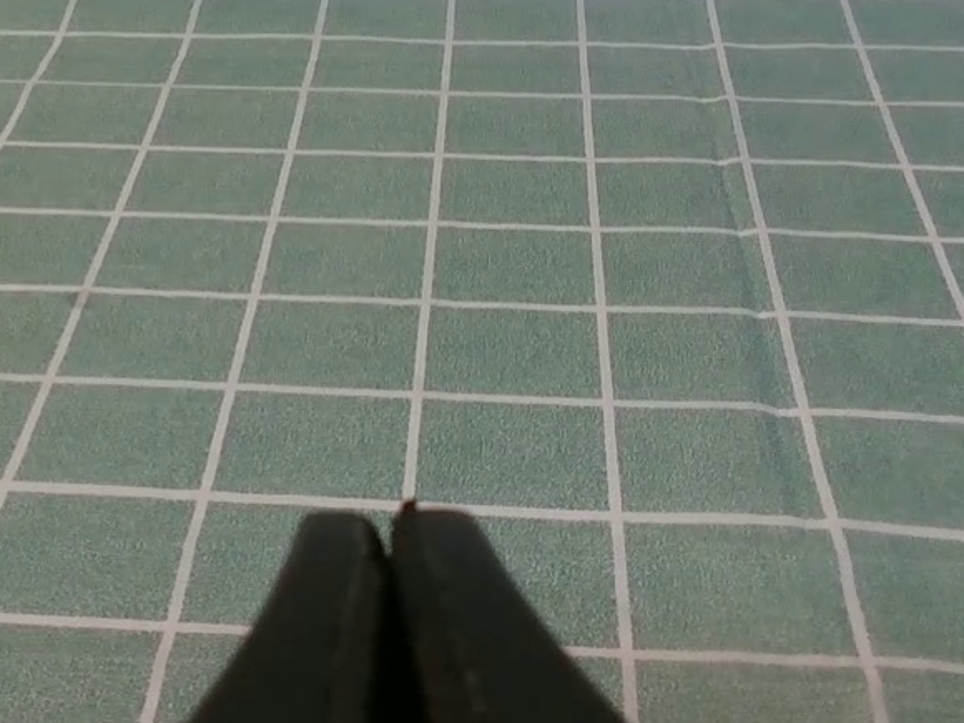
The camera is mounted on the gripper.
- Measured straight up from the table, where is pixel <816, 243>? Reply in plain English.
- It's 0 centimeters up.
